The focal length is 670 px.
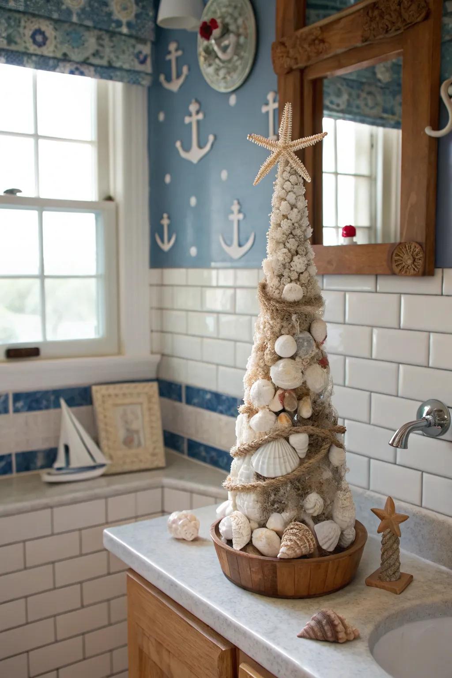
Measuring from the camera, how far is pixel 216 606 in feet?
4.18

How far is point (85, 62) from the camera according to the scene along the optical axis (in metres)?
2.39

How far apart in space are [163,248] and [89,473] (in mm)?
900

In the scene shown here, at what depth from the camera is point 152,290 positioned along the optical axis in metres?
2.68

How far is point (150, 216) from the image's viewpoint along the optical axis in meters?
2.67

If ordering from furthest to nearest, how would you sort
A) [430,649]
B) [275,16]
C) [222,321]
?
[222,321] > [275,16] > [430,649]

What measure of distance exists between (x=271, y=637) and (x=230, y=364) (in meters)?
1.21

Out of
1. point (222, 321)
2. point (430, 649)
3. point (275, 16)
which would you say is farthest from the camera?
point (222, 321)

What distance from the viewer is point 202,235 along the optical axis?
7.89 ft

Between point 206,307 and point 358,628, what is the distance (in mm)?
1387

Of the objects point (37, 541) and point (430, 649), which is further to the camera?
point (37, 541)

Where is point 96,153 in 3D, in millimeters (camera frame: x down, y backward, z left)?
(-721, -2594, 505)

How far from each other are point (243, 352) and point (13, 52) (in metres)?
1.28

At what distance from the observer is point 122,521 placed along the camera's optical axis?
2330 mm

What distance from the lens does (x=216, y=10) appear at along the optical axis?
85.4 inches

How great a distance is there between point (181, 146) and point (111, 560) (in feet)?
4.94

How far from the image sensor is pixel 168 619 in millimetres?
1428

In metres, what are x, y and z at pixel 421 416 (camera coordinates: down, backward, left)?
(0.17, -1.49, -0.44)

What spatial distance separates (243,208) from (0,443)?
1.19 m

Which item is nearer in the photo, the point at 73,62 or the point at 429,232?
the point at 429,232

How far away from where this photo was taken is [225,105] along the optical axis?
7.32 feet

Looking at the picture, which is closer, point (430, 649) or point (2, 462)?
point (430, 649)

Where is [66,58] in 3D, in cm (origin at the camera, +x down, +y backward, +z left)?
(-99, -235, 56)
